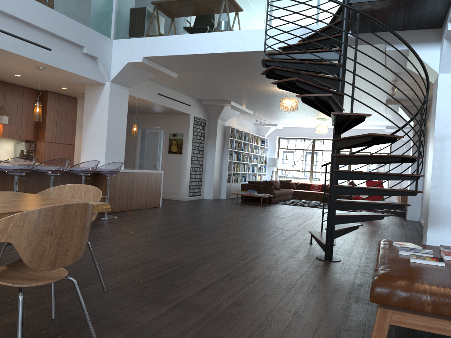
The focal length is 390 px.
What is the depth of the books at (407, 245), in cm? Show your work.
Opposite edges: (392, 244), (421, 247)
Actual span: about 25.3 cm
Span in pixels = sqrt((421 - 392)^2 + (247 - 244)^2) = 29 px
Distance = focal length * actual span / span in pixels = 390 * 25.3 / 29 = 340.2 cm
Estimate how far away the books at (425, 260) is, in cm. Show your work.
Opposite edges: (409, 257), (444, 262)
Actual span: about 26.2 cm
Span in pixels = sqrt((444 - 409)^2 + (262 - 257)^2) = 35 px
Distance = focal length * actual span / span in pixels = 390 * 26.2 / 35 = 291.9 cm
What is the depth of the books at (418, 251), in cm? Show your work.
Opposite edges: (398, 250), (433, 252)
Actual span: about 27.8 cm
Span in pixels = sqrt((433 - 398)^2 + (252 - 250)^2) = 35 px
Distance = focal length * actual span / span in pixels = 390 * 27.8 / 35 = 309.8 cm
